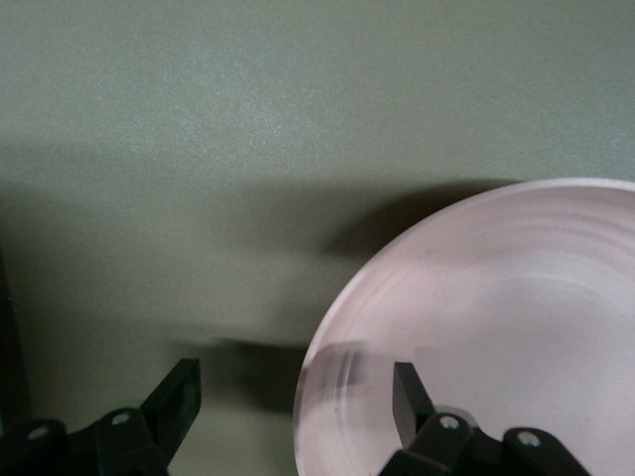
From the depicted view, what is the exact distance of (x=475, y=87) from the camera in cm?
14.9

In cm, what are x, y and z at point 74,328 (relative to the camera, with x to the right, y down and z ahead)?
(-11.1, 3.9, 17.2)

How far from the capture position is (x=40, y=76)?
15.3cm

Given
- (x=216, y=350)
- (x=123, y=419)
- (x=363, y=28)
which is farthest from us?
(x=216, y=350)

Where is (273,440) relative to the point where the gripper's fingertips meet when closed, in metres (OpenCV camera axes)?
(-0.012, 0.031, 0.014)

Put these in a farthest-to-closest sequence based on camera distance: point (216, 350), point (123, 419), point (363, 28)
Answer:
1. point (216, 350)
2. point (363, 28)
3. point (123, 419)

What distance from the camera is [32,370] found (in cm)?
17.6

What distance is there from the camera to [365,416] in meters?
0.172

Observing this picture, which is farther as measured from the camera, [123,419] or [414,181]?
[414,181]

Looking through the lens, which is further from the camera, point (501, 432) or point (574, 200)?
point (501, 432)

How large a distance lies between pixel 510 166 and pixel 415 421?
10.5 cm

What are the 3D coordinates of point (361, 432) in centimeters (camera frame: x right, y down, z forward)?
(1.8, 8.6, 17.2)

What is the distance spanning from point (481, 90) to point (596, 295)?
0.321 ft

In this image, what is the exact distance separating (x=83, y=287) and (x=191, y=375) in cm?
6.8

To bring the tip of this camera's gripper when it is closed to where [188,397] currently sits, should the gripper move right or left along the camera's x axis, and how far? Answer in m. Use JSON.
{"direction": "left", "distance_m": 0.039}

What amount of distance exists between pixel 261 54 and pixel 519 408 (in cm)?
18.6

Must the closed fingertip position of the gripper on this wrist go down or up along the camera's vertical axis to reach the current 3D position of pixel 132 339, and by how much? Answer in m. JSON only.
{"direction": "up", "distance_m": 0.019}

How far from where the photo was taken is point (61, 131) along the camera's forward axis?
156mm

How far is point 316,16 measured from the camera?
146mm

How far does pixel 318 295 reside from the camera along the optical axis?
0.543 ft

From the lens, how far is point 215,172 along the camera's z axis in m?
0.157

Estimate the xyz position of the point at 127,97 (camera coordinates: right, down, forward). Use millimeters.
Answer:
(-78, -58, 153)

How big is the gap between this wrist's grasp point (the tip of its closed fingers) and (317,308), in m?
0.035

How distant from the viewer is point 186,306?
0.168 metres

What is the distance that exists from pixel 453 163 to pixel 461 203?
0.075 feet

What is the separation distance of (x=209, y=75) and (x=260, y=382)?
13.2 centimetres

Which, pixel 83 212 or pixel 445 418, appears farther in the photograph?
pixel 83 212
